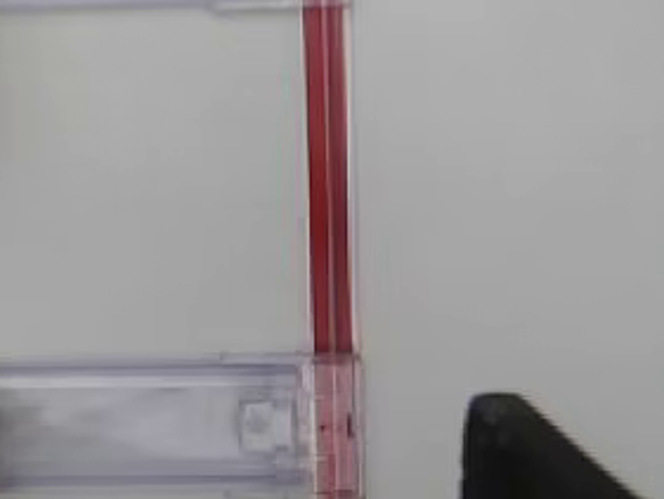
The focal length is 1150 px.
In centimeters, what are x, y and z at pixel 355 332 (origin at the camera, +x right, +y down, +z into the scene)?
(0.6, 2.1, 30.4)

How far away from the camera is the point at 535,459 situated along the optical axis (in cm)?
10.4

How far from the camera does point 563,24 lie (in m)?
0.295

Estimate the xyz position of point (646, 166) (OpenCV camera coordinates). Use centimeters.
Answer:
(7.9, -2.1, 30.1)

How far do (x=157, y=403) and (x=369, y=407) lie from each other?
0.056m

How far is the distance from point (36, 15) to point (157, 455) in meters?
0.120

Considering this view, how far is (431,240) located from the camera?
0.989 ft

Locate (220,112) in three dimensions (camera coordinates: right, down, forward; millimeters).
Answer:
(-28, -35, 294)

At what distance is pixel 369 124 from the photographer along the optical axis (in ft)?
0.972

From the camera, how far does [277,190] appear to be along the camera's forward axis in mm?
298

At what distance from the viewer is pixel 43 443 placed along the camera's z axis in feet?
1.000

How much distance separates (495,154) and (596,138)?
1.00 inches

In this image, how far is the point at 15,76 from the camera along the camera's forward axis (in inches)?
11.43

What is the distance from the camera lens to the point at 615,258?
0.304 meters

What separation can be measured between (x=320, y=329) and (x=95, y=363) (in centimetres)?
6.0

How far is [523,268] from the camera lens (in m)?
0.304

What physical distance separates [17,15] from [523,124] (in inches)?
5.22

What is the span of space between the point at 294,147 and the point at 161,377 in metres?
0.070
